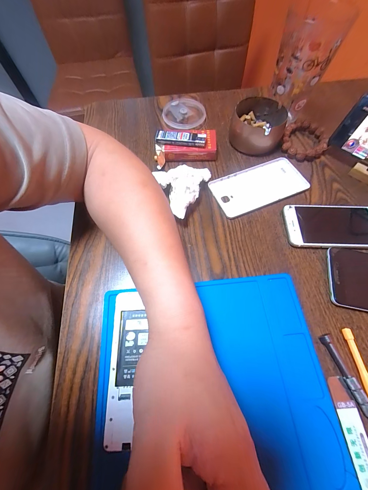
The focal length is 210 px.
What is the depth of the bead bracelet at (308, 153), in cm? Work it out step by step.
Opposite edges: (281, 142), (327, 141)
Actual size ~ 7.9 cm
Size in the image = sqrt((327 - 281)**2 + (142 - 141)**2) = 46 px
Distance = focal length * actual size / size in the image = 210 * 7.9 / 46 = 36.1 cm
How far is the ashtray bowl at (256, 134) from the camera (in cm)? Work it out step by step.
Opposite edges: (257, 96), (257, 156)
Actual size ~ 10.1 cm
Size in the image = 156 - 96 = 60 px
Distance = focal length * actual size / size in the image = 210 * 10.1 / 60 = 35.4 cm
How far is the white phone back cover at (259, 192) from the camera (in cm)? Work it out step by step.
Opposite edges: (217, 202), (299, 171)
Actual size ~ 13.6 cm
Size in the image = sqrt((299 - 217)**2 + (202 - 171)**2) = 88 px
Distance = focal length * actual size / size in the image = 210 * 13.6 / 88 = 32.5 cm
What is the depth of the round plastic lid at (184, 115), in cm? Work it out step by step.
Opposite edges: (162, 113), (206, 113)
Actual size ~ 8.4 cm
Size in the image = 206 - 162 = 44 px
Distance = focal length * actual size / size in the image = 210 * 8.4 / 44 = 40.1 cm
